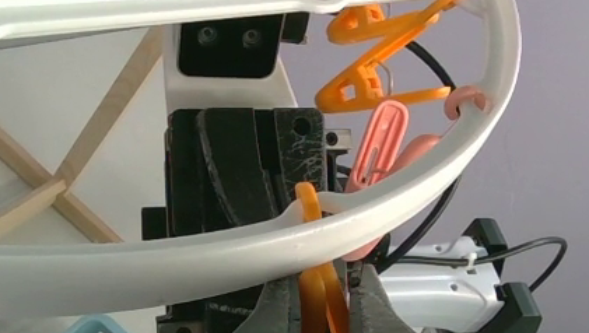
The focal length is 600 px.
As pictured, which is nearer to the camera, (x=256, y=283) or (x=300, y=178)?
(x=256, y=283)

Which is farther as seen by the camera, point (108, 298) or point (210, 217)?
point (210, 217)

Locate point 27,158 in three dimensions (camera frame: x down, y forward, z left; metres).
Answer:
(-0.008, 0.731, 0.313)

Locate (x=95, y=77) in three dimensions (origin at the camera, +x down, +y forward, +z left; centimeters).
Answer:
(-13.0, 91.7, 29.1)

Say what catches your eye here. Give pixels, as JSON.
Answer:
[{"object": "orange clip", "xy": [312, 326]}]

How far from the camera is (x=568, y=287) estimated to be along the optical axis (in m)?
0.936

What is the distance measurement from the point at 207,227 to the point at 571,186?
79.5cm

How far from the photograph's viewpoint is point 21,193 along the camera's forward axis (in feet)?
2.326

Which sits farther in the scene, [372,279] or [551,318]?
[551,318]

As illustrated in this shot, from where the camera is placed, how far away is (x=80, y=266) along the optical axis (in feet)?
0.380

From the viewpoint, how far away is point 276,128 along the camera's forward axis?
9.60 inches

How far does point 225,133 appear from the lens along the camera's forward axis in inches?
9.34

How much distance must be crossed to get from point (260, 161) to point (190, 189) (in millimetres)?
30

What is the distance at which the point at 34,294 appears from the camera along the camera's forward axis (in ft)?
0.378

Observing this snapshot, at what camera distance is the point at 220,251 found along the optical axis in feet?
0.408

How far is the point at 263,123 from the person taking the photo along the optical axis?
0.244m

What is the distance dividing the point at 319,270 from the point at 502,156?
85.0cm

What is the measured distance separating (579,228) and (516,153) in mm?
154
